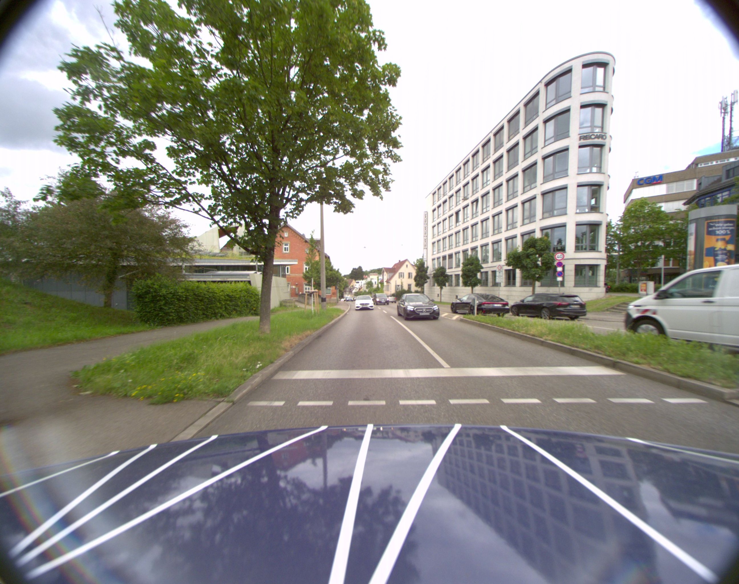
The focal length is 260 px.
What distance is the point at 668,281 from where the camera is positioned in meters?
1.48

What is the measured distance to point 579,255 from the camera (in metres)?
22.9

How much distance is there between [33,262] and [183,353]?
923cm

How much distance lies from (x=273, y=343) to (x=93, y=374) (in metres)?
3.60

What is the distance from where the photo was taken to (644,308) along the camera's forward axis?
1656mm

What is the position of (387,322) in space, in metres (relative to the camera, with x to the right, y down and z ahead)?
(0.95, 1.53, 14.66)

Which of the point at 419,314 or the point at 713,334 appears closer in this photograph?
the point at 713,334

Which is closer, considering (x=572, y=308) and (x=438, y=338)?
(x=438, y=338)

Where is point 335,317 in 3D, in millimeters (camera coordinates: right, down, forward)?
(-2160, 1373, 15783)

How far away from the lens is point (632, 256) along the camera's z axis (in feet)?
5.61

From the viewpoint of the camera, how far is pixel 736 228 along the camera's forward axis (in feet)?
3.93

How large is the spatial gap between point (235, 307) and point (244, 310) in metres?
0.90

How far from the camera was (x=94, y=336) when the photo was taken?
26.5 ft

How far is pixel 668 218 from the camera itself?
61.8 inches

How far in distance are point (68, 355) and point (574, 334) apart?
13108 mm

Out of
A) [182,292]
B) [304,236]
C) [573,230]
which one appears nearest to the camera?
[182,292]

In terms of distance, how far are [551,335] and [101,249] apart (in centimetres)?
1514

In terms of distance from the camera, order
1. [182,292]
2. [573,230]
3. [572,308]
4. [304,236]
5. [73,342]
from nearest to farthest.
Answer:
[73,342] < [182,292] < [572,308] < [573,230] < [304,236]

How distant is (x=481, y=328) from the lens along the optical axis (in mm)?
10522

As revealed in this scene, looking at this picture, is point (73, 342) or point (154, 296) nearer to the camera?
point (73, 342)

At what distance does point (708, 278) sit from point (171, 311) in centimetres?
1368

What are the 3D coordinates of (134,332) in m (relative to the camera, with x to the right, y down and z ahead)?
(-8.42, 1.36, 9.24)

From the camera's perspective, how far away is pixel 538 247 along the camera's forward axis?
2196 cm
